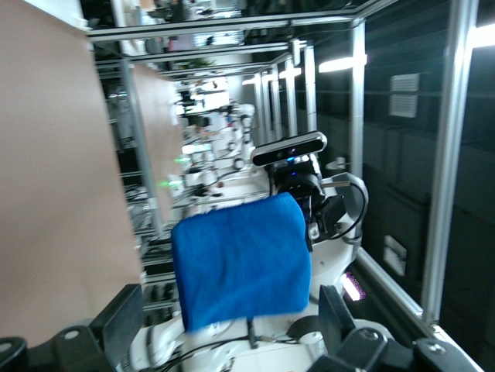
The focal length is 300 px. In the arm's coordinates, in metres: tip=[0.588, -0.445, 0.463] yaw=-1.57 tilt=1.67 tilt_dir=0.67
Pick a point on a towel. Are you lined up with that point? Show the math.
Towel: at (240, 260)
Spot straight below the gripper: left of the image
Offset right in the image ≈ -0.057 m (measured in the arm's xy plane; from this camera angle, the point appears right of the landing spot)
Offset up in the image ≈ 0.093 m
Image right, in the arm's axes = (cos(yaw), sin(yaw)) = (cos(-1.57), sin(-1.57)) = (0.001, -1.000)
Image up, in the arm's axes = (-sin(yaw), cos(yaw)) = (1.000, 0.001)
Move = offset right × image right + offset up × image up = -0.057 × (0.001, -1.000) + 0.093 × (1.000, 0.001) = (0.093, 0.057) m
Target = tip + move = (0.588, -0.445) + (0.093, 0.057) = (0.681, -0.388) m
Distance to move = √(0.093² + 0.057²) = 0.109 m
Lined up (within 0.02 m)? 0.109 ≥ 0.02, so no
